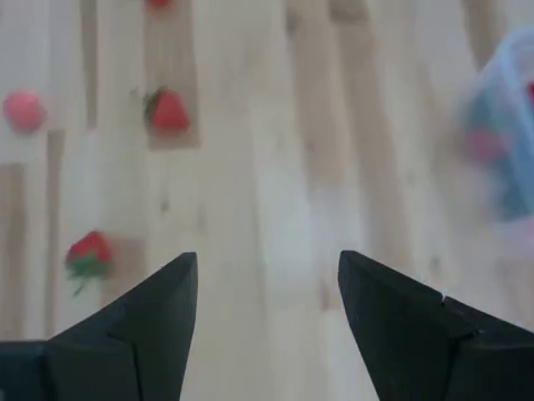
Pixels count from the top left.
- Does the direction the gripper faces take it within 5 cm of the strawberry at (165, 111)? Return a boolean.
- False
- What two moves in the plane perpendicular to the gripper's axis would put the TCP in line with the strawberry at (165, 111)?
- Left 6.9 cm, then up 2.1 cm
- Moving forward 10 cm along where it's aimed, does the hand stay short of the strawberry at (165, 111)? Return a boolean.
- True
